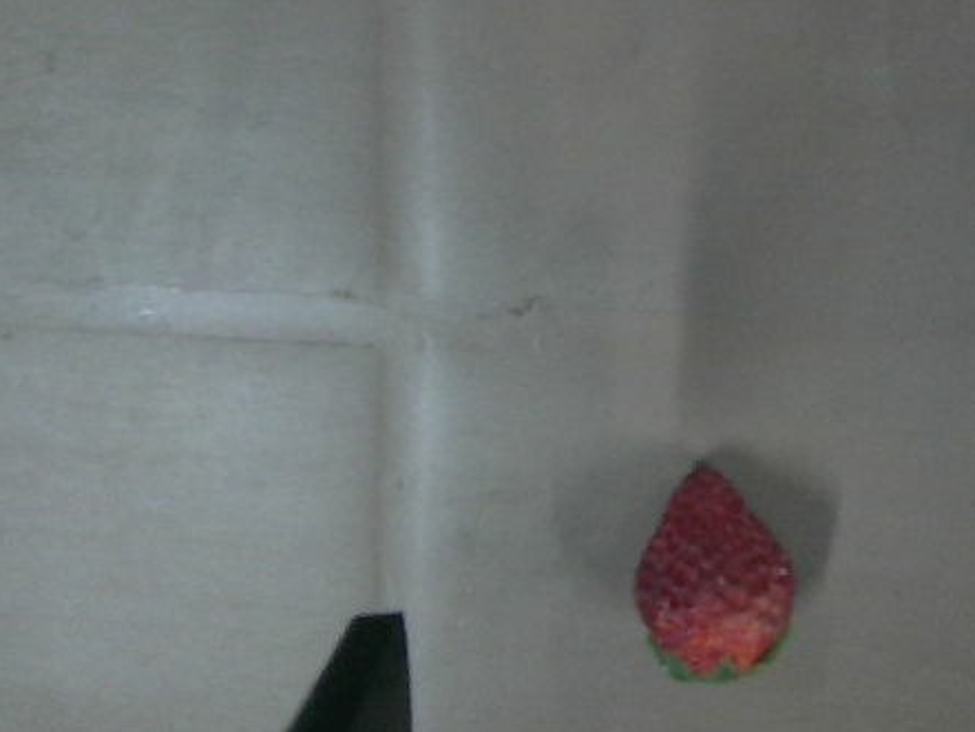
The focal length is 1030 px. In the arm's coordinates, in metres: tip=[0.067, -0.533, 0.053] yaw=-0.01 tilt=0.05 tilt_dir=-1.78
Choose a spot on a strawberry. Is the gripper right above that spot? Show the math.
Strawberry: at (715, 584)
Spot straight below the gripper: (705, 544)
Error right in the image ≈ 0.001 m
Error up in the image ≈ -0.006 m
Image right, in the arm's axes = (cos(yaw), sin(yaw)) = (cos(-0.01), sin(-0.01)) = (1.000, -0.010)
Image up, in the arm's axes = (-sin(yaw), cos(yaw)) = (0.010, 1.000)
Move = error right · image right + error up · image up = 0.001 · (1.000, -0.010) + (-0.006) · (0.010, 1.000) = (0.001, -0.006) m
Goal = tip + move = (0.067, -0.533) + (0.001, -0.006) = (0.068, -0.539) m
Distance to move = √(0.001² + (-0.006)²) = 0.006 m
Lined up (within 0.02 m)? 0.006 < 0.02, so yes
